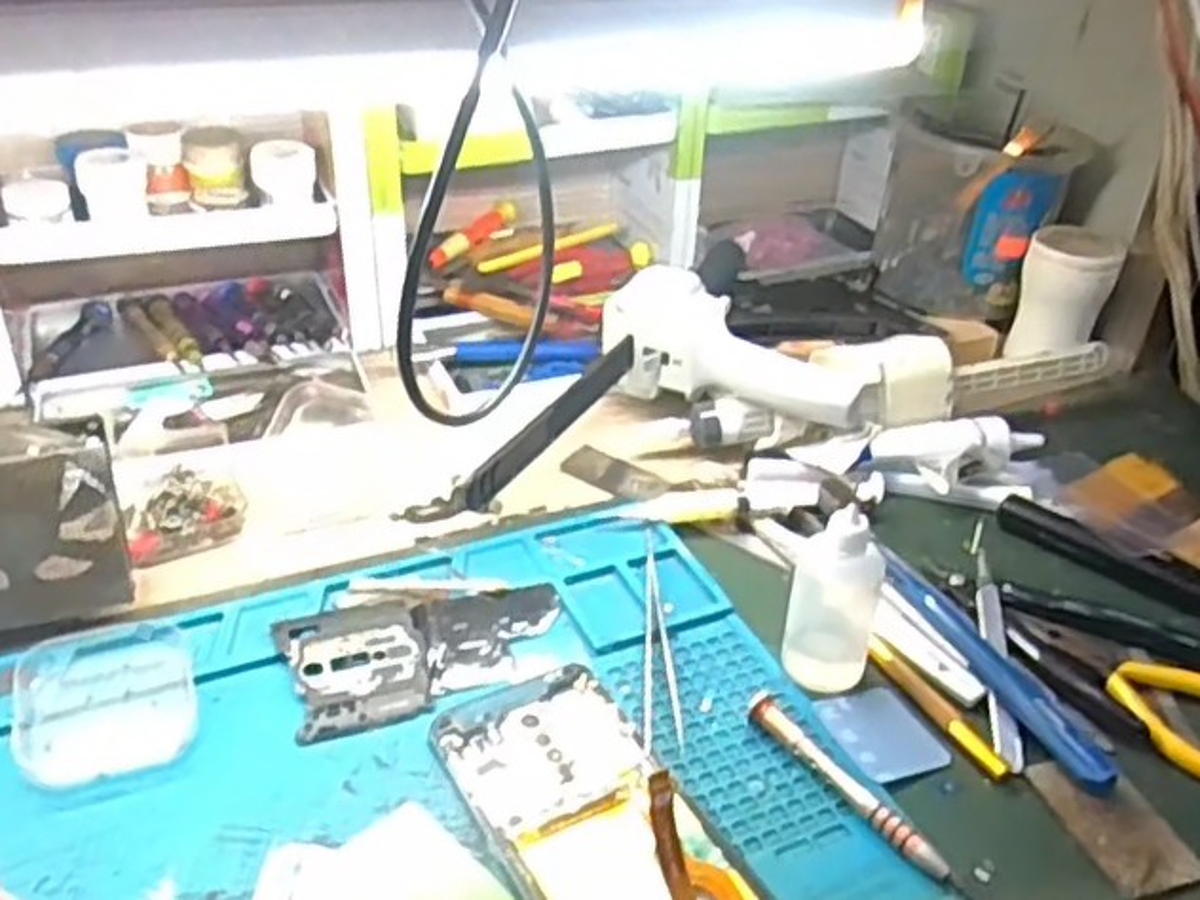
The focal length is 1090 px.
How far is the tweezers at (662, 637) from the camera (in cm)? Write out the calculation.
Edge pixels: (650, 532), (649, 752)
True size parallel to the image plane: about 9.6 cm
Apparent size = sqrt((650 - 649)^2 + (752 - 532)^2) = 220 px
Depth = focal length * true size / apparent size = 1090 * 9.6 / 220 = 47.6 cm
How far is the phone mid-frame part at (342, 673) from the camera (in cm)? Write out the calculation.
Edge pixels: (293, 681), (428, 650)
True size parallel to the image plane: about 5.8 cm
Apparent size = sqrt((428 - 293)^2 + (681 - 650)^2) = 139 px
Depth = focal length * true size / apparent size = 1090 * 5.8 / 139 = 45.5 cm
